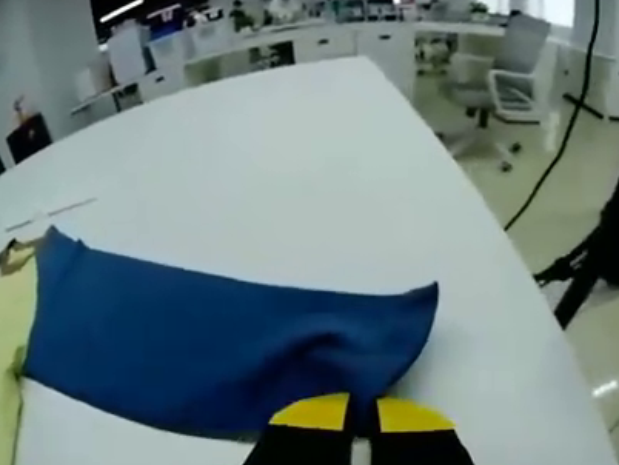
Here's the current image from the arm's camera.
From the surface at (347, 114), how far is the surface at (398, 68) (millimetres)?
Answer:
1859
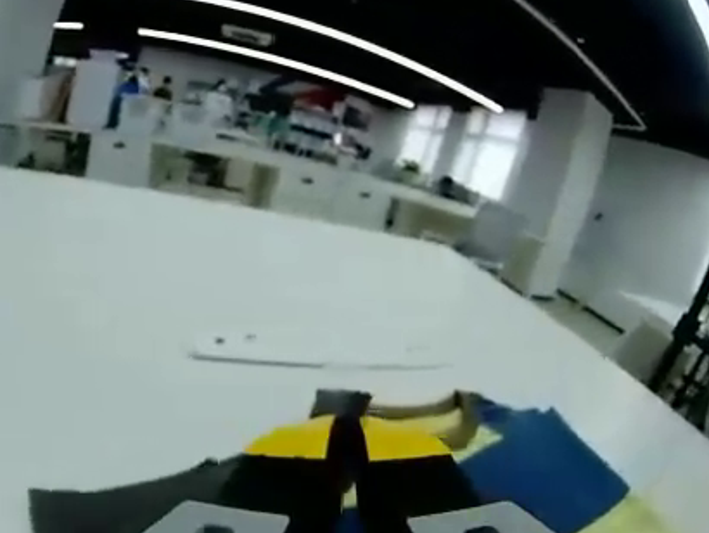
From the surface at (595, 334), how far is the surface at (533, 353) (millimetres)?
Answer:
3758
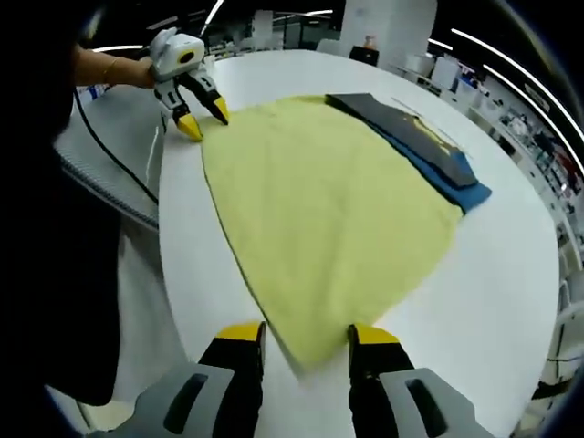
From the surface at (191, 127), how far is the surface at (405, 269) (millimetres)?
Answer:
305
